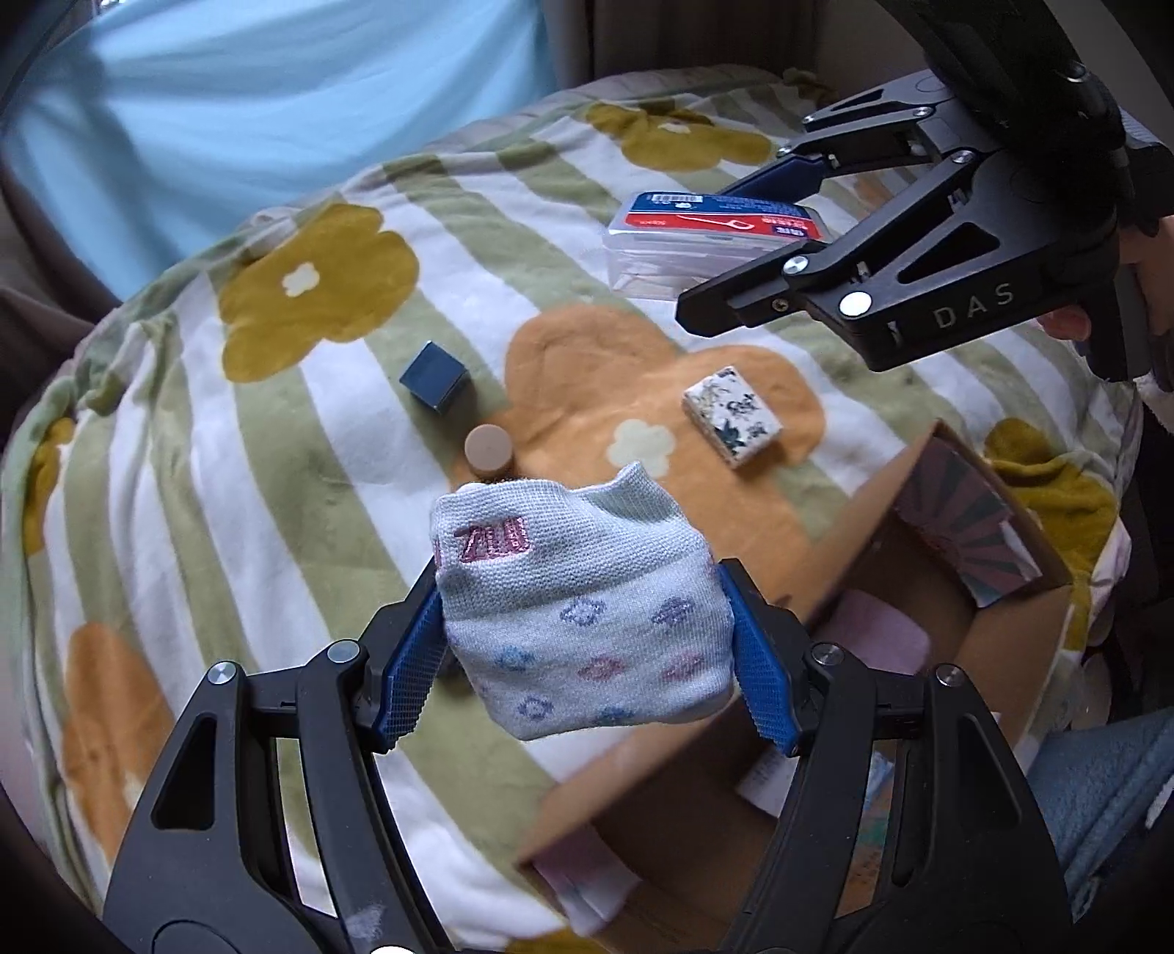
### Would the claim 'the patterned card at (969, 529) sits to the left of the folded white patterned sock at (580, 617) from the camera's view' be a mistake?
Yes.

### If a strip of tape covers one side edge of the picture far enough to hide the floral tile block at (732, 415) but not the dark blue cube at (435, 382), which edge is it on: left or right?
Right.

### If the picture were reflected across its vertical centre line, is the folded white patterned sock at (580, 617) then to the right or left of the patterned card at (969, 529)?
Right.

